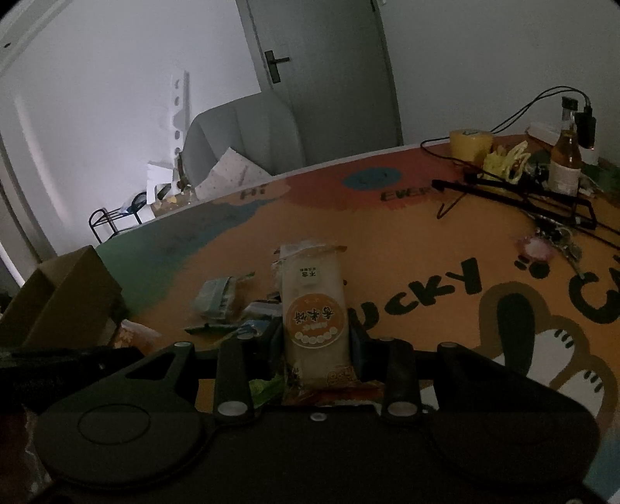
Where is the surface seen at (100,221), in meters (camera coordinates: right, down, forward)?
(-1.795, -0.294, 1.897)

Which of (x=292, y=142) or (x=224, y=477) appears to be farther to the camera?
(x=292, y=142)

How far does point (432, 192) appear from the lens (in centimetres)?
37.3

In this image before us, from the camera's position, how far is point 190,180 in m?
1.008

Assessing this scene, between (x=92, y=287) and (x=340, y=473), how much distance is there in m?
0.341

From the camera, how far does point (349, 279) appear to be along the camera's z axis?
0.276 m

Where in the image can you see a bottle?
(566, 158)

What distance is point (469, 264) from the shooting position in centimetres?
25.1

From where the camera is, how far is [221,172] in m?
1.012

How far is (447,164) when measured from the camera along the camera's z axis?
17.15 inches

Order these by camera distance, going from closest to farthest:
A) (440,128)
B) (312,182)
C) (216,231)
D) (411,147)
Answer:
(216,231), (312,182), (411,147), (440,128)

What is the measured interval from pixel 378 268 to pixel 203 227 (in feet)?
1.026

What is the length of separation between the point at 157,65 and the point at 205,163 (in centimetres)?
117.9

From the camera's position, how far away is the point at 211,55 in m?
1.440

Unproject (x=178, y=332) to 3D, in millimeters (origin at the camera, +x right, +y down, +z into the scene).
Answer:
(-143, 78, 268)

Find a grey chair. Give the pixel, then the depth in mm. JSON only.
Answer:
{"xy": [240, 135], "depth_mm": 1034}

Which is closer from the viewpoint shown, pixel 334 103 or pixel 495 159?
pixel 495 159

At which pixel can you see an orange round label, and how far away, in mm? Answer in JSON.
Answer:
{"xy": [313, 310], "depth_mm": 124}

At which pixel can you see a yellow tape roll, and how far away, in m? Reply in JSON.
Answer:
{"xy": [471, 145], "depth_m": 0.392}

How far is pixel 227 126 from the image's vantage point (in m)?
1.019

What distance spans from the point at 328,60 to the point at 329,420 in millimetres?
1973
